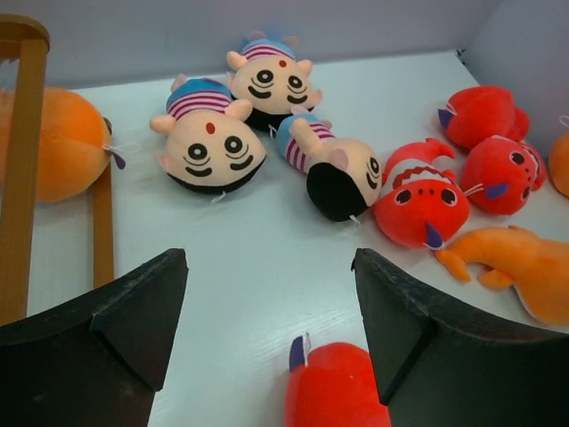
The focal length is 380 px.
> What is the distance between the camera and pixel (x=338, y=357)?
14.1 in.
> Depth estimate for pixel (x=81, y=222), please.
It's 17.6 in away.
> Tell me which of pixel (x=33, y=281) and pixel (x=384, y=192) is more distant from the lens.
Pixel (x=384, y=192) lies farther out.
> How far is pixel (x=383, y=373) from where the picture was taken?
About 4.5 in.
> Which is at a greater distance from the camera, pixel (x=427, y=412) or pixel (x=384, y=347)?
That would be pixel (x=384, y=347).
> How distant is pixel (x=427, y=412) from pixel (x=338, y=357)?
Estimated: 11.6 in.
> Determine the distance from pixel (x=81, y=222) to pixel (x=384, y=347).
approx 16.9 in
